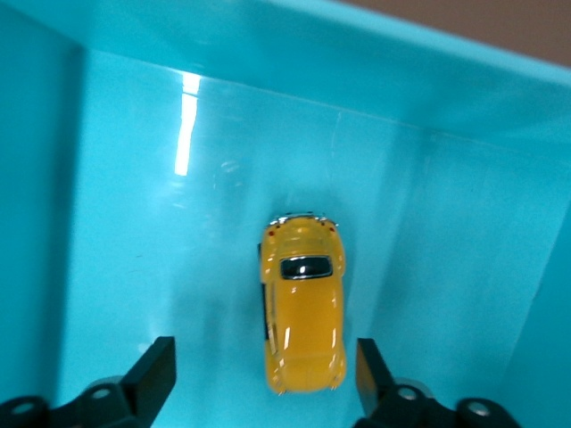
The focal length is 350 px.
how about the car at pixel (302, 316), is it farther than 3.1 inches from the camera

yes

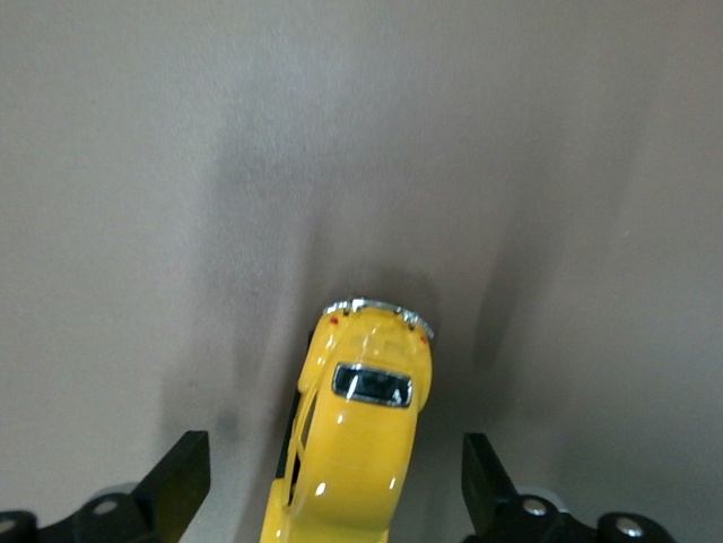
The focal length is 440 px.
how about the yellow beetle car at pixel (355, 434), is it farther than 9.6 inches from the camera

no

